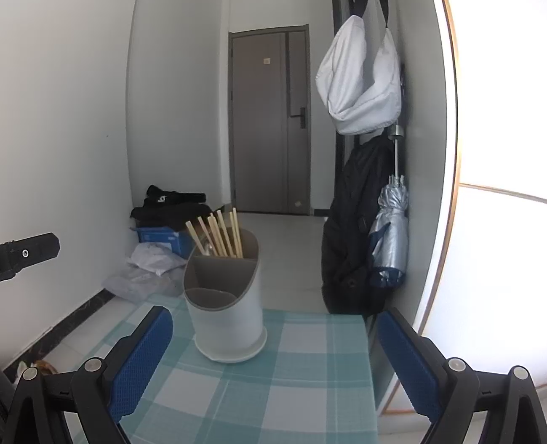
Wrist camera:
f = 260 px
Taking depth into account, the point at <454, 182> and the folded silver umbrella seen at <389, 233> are eighteen centimetres apart.
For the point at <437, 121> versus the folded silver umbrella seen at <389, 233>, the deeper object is the folded silver umbrella seen at <389, 233>.
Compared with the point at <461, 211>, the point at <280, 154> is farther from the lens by two hundred twenty-four centimetres.
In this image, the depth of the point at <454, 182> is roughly thirty centimetres.
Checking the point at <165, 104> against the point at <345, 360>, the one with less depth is the point at <345, 360>.
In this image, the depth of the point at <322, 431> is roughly twenty-two centimetres.
